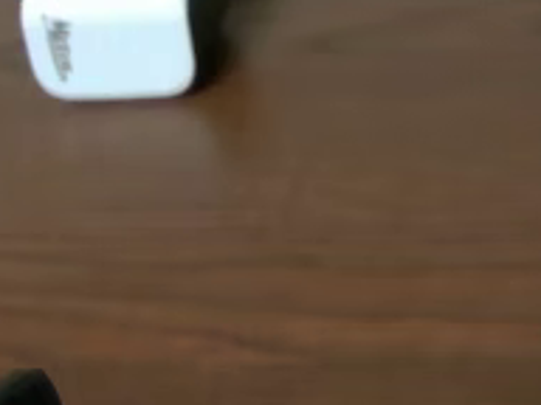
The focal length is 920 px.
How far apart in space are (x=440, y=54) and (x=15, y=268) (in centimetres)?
23.5

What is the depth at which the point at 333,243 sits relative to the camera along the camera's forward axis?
15.15 inches

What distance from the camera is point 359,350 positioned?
1.101 feet

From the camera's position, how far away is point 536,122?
0.43 meters

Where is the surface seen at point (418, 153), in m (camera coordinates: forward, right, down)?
(0.425, 0.069, -0.023)

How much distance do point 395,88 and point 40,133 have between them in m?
0.18

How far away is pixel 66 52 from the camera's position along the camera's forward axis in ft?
1.64

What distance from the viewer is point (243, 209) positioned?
16.45 inches

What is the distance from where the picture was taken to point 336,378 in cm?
32.7

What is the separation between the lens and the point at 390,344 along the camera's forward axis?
0.33 meters

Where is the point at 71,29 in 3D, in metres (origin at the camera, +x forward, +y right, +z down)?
(0.491, -0.096, -0.088)

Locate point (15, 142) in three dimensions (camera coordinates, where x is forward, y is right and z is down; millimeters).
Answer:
(500, -122, -32)

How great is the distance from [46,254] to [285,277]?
0.11 meters

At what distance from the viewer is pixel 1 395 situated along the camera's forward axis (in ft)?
0.31

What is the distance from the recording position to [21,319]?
1.278ft
